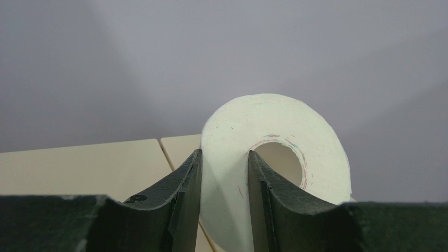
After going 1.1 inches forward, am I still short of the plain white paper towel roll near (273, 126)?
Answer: no
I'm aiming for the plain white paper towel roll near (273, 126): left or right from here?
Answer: right
